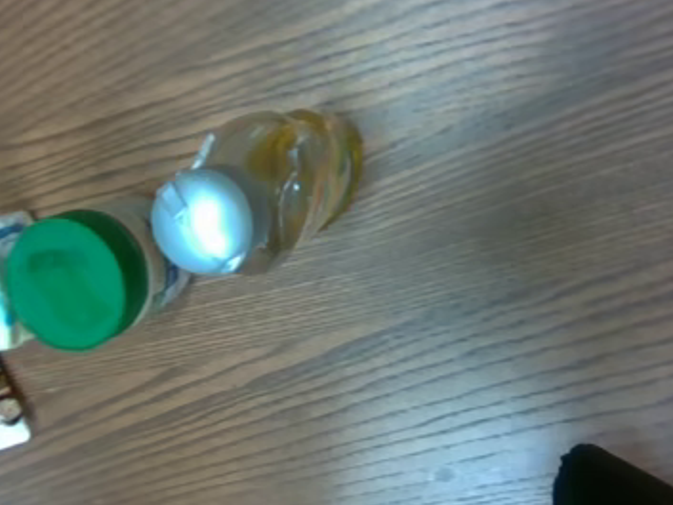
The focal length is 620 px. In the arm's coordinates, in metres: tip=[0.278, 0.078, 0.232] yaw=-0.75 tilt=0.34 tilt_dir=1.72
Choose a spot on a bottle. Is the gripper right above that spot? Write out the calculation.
Bottle: at (90, 279)
Going straight down, the gripper lands at: (388, 216)
Offset right in the picture ≈ -0.128 m
Offset up in the picture ≈ -0.022 m
Picture right, in the arm's axes = (cos(yaw), sin(yaw)) = (cos(-0.75), sin(-0.75)) = (0.732, -0.682)
Picture up, in the arm's axes = (-sin(yaw), cos(yaw)) = (0.682, 0.732)
Move = offset right × picture right + offset up × picture up = -0.128 × (0.732, -0.682) + (-0.022) × (0.682, 0.732) = (-0.109, 0.071) m
Target = tip + move = (0.278, 0.078) + (-0.109, 0.071) = (0.169, 0.149) m
Distance to move = √((-0.109)² + 0.071²) = 0.130 m
Lined up (within 0.02 m)? 0.130 ≥ 0.02, so no
